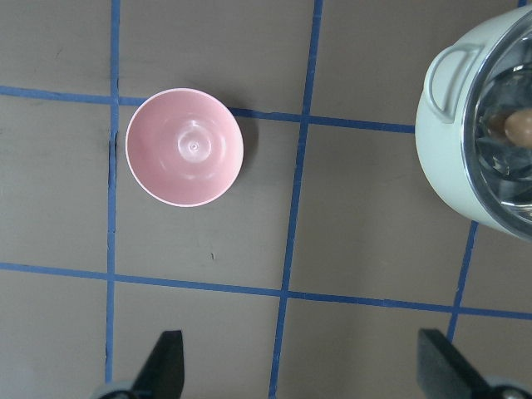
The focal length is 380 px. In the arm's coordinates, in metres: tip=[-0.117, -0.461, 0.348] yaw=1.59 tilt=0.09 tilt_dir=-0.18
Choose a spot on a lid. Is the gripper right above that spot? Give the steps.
Lid: pixel (497, 118)
Spot straight below the gripper: (282, 194)
Gap right in the picture ≈ 0.243 m
Gap up in the picture ≈ 0.093 m
Picture right, in the arm's axes = (cos(yaw), sin(yaw)) = (cos(1.59), sin(1.59)) = (-0.019, 1.000)
Picture up, in the arm's axes = (-sin(yaw), cos(yaw)) = (-1.000, -0.019)
Move = gap right · picture right + gap up · picture up = 0.243 · (-0.019, 1.000) + 0.093 · (-1.000, -0.019) = (-0.098, 0.241) m
New position = tip + move = (-0.117, -0.461) + (-0.098, 0.241) = (-0.215, -0.220) m
Length of the move = √((-0.098)² + 0.241²) = 0.260 m
Lined up (within 0.02 m)? 0.260 ≥ 0.02, so no
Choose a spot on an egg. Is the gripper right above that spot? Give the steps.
Egg: pixel (518, 125)
Spot straight below the gripper: (282, 194)
Gap right in the picture ≈ 0.260 m
Gap up in the picture ≈ 0.086 m
Picture right, in the arm's axes = (cos(yaw), sin(yaw)) = (cos(1.59), sin(1.59)) = (-0.019, 1.000)
Picture up, in the arm's axes = (-sin(yaw), cos(yaw)) = (-1.000, -0.019)
Move = gap right · picture right + gap up · picture up = 0.260 · (-0.019, 1.000) + 0.086 · (-1.000, -0.019) = (-0.091, 0.258) m
New position = tip + move = (-0.117, -0.461) + (-0.091, 0.258) = (-0.208, -0.203) m
Length of the move = √((-0.091)² + 0.258²) = 0.274 m
Lined up (within 0.02 m)? 0.274 ≥ 0.02, so no
